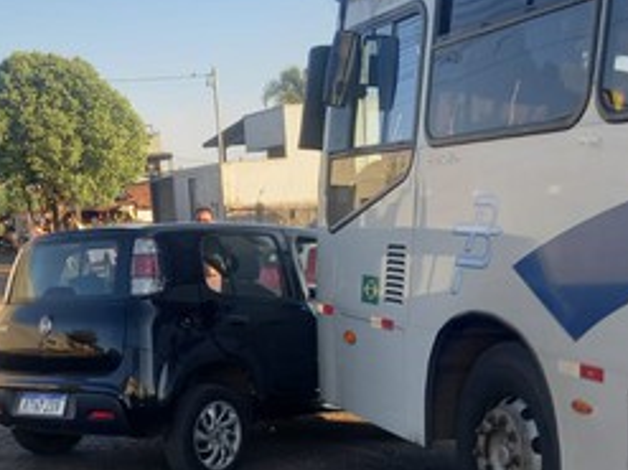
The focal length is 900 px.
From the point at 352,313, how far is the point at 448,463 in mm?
1521

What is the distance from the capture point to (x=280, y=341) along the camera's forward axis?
631cm

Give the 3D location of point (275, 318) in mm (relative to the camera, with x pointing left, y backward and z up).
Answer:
(278, -6319, -594)

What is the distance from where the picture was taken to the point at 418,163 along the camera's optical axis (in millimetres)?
5028

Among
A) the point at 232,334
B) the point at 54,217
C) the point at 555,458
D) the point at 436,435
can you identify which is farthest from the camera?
the point at 54,217

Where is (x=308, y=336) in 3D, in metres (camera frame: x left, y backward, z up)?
(0.05, -6.49, -0.74)

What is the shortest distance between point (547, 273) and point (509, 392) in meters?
0.71

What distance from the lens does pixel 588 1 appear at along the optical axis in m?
3.95

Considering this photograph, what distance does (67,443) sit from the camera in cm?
669

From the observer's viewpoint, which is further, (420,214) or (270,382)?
(270,382)

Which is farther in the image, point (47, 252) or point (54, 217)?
point (54, 217)

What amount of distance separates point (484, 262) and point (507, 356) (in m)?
0.46

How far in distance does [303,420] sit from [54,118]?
3492cm

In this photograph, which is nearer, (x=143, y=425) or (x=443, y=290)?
(x=443, y=290)

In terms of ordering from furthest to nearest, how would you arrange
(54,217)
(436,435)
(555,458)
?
1. (54,217)
2. (436,435)
3. (555,458)

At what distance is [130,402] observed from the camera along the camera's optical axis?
5486 mm

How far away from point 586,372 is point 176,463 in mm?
2861

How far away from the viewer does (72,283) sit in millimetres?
5918

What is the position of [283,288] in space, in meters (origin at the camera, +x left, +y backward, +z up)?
(0.23, -6.54, -0.39)

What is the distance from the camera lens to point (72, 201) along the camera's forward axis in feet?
138

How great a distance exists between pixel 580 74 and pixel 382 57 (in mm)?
1682

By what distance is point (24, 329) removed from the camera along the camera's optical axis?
588 centimetres

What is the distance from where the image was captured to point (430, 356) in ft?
15.7
